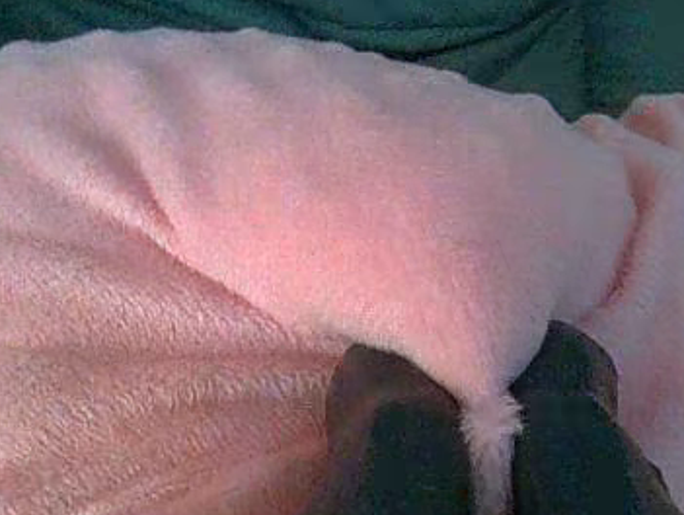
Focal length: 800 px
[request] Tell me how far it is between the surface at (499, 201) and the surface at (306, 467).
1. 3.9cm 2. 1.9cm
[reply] 1
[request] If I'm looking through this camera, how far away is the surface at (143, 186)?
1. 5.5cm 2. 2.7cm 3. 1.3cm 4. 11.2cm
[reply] 4
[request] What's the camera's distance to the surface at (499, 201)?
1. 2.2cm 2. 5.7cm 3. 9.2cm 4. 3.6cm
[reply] 3
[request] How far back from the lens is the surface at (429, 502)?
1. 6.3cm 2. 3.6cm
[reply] 1
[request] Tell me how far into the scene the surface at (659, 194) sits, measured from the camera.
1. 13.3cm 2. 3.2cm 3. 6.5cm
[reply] 1
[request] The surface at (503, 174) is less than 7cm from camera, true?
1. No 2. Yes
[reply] 1
